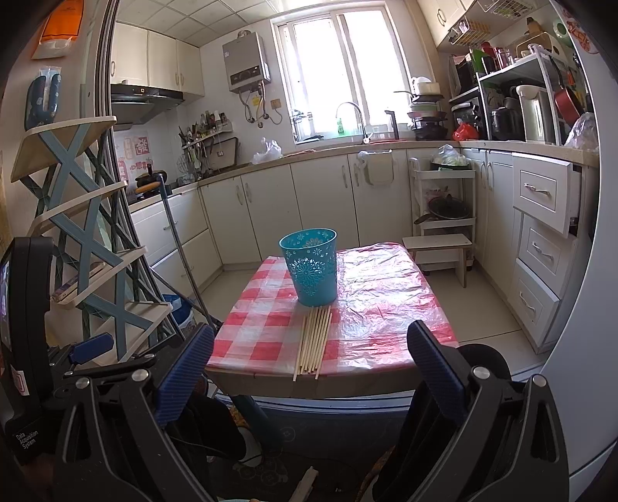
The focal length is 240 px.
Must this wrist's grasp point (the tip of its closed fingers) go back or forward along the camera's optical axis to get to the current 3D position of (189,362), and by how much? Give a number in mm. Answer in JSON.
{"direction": "back", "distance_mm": 45}

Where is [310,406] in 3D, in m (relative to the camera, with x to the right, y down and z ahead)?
(0.000, 0.519, 0.725)

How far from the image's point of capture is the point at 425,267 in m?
1.305

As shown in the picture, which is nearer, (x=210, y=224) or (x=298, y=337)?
(x=298, y=337)

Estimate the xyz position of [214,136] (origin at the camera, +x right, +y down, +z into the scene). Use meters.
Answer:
(-0.901, -1.141, 1.874)

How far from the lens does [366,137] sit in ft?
5.366

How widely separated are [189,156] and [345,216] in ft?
5.274

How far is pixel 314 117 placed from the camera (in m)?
1.819

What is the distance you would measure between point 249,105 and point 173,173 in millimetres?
991

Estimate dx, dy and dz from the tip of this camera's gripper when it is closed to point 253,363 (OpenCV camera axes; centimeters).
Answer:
(-11.1, 16.3, 28.3)

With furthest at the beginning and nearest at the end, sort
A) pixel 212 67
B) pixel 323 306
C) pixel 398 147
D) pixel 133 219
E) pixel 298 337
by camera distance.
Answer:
pixel 212 67 → pixel 398 147 → pixel 133 219 → pixel 323 306 → pixel 298 337

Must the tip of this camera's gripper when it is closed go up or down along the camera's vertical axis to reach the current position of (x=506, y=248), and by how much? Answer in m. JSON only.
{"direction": "up", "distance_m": 0.088}

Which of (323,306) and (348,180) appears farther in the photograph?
(348,180)

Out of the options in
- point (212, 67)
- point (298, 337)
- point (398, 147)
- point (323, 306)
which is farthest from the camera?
point (212, 67)

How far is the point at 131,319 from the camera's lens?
0.398 m

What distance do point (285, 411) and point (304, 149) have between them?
1908 mm

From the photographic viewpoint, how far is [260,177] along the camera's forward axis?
1.536 m

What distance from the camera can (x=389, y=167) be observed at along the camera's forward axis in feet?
4.053

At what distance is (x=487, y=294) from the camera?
1004 mm

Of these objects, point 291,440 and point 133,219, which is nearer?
point 291,440

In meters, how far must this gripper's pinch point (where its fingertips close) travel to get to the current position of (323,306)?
0.441

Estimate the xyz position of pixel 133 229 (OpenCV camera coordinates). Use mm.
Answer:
(-560, -94, 596)

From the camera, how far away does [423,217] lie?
118.0 cm

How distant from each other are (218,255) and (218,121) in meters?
1.227

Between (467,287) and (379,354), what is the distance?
1041 millimetres

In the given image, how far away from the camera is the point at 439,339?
37.3cm

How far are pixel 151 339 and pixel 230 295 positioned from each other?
44.89 inches
